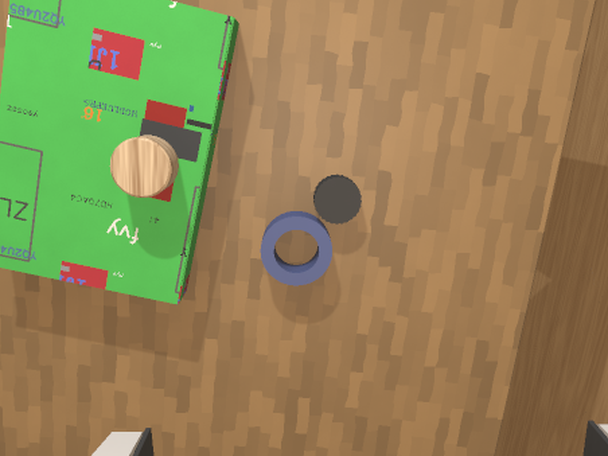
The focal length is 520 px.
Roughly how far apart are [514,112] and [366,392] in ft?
0.79

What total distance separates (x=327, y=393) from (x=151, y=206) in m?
0.20

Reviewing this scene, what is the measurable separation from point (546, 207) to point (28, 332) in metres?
0.40

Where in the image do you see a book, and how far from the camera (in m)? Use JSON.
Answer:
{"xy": [74, 117], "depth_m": 0.329}

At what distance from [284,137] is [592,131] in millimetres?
792

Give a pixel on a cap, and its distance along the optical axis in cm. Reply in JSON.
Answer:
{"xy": [336, 199], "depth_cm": 36.1}

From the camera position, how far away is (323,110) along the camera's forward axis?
0.36 metres

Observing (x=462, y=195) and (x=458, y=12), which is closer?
(x=458, y=12)

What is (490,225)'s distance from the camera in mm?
382

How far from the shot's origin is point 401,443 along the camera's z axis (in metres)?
0.42

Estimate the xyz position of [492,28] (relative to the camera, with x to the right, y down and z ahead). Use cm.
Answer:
(12.9, -13.6, 34.9)

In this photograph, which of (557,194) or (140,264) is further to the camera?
(557,194)

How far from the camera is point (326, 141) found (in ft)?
1.20

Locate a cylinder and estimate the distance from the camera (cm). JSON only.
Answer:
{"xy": [144, 166], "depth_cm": 31.4}

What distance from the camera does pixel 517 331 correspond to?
0.40m

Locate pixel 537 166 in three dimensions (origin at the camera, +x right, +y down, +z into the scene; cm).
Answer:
(17.0, -4.5, 37.2)

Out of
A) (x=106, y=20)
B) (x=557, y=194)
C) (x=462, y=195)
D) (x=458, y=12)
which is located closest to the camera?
(x=106, y=20)

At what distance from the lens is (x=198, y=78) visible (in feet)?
1.07

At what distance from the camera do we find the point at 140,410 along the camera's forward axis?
0.41 meters

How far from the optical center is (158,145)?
312mm
